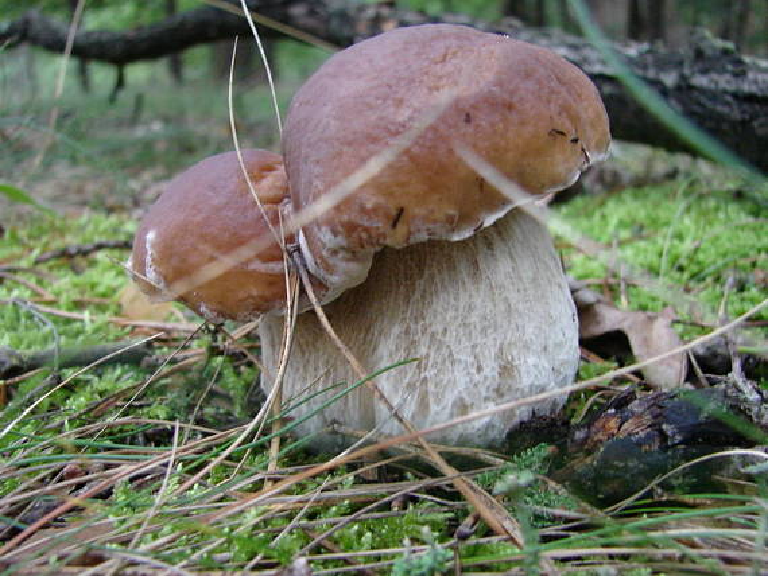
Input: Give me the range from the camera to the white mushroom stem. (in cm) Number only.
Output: 21
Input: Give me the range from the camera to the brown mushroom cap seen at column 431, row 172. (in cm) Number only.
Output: 18
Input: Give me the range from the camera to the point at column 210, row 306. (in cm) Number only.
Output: 21
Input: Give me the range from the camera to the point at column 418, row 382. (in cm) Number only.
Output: 21
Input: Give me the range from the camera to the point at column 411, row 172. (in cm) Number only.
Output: 18
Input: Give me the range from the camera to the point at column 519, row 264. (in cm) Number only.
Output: 22
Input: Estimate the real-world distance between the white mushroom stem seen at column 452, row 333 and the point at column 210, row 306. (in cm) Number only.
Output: 6
